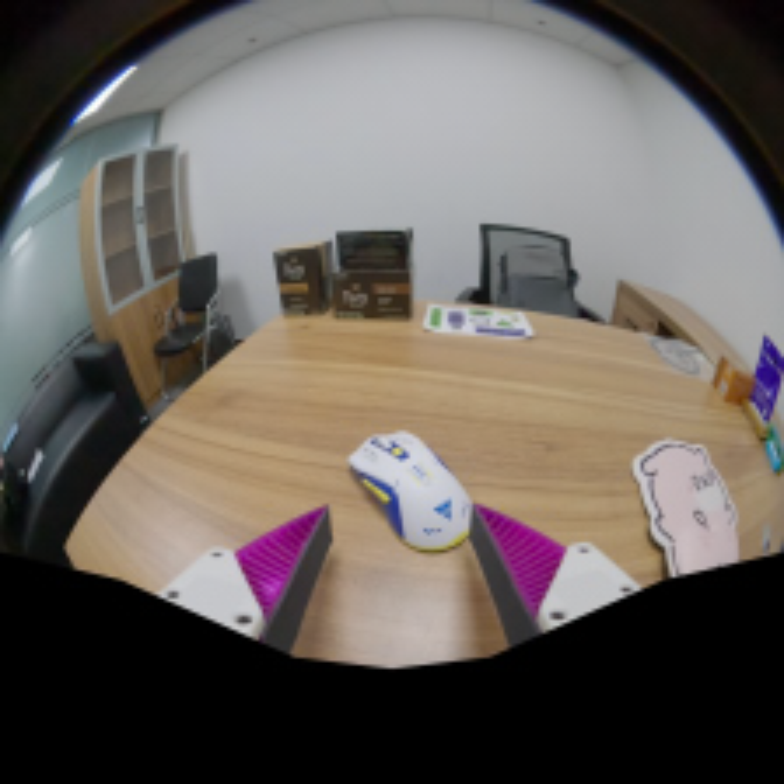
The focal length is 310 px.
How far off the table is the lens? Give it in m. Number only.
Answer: 0.214
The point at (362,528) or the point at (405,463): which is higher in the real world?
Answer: point at (405,463)
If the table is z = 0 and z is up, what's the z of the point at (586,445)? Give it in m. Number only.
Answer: 0.000
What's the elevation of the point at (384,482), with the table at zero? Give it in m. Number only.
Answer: 0.030
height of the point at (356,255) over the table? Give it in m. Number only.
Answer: 0.125
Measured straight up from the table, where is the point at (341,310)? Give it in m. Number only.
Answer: 0.021
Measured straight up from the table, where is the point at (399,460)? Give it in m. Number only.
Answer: 0.036
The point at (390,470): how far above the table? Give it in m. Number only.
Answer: 0.034
